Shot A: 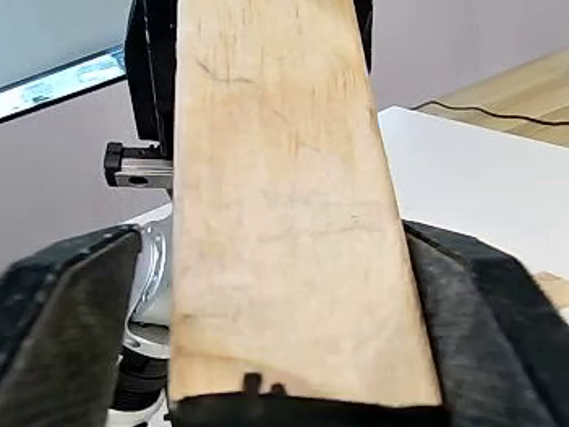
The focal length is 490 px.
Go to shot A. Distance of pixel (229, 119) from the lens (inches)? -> Approximately 3.6 in.
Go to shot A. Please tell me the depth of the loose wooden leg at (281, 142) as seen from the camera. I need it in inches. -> 3.5 in or so.
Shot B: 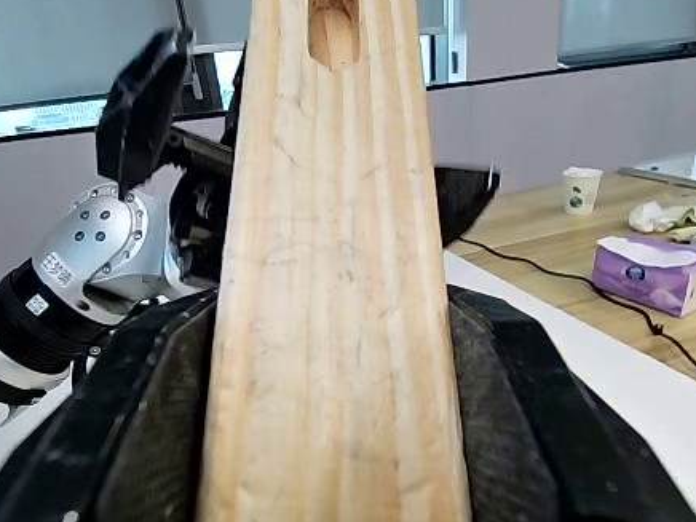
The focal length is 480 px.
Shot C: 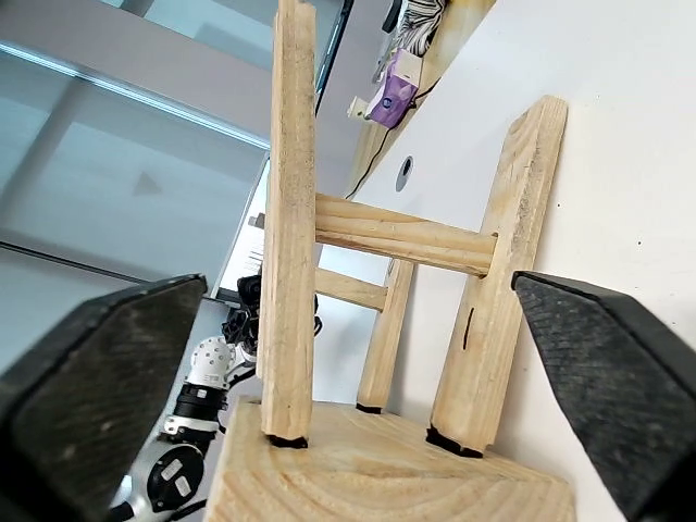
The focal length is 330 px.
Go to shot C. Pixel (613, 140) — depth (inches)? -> Depth: 6.7 in.
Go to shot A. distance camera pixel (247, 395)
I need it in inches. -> About 2.7 in.
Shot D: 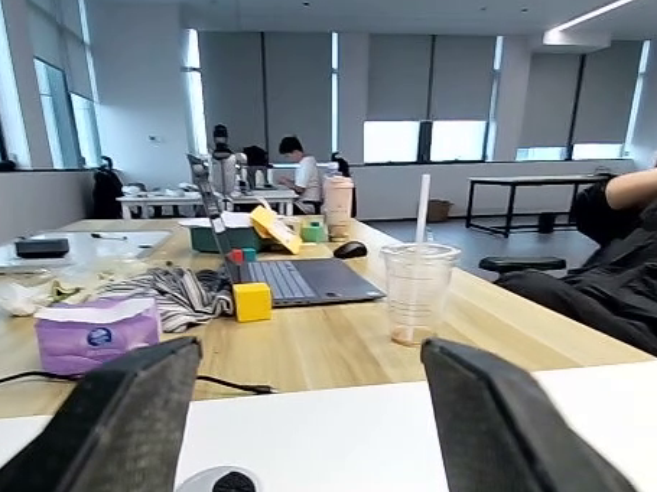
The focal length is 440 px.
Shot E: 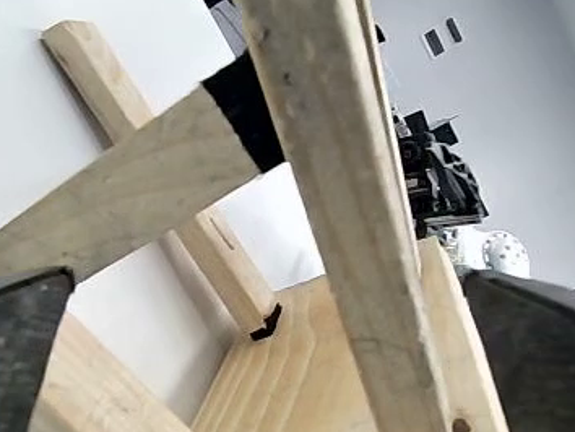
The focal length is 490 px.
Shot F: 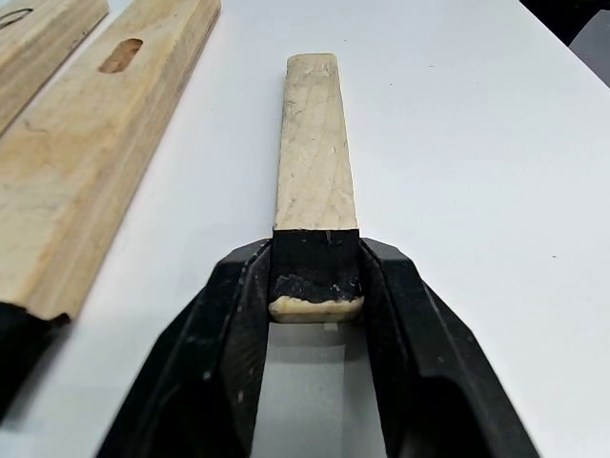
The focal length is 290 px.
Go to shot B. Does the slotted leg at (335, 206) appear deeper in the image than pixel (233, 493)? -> Yes
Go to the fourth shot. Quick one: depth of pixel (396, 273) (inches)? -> Somewhere near 21.9 in.
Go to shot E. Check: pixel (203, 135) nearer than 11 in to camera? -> Yes
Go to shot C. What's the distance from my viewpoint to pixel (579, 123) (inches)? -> 7.6 in from the camera.
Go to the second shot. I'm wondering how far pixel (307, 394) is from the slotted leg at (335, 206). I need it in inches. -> I get 1.4 in.
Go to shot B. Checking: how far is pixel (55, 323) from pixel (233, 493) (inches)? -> About 9.6 in.
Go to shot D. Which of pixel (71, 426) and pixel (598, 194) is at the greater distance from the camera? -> pixel (598, 194)
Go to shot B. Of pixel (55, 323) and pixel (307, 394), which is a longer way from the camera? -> It's pixel (55, 323).
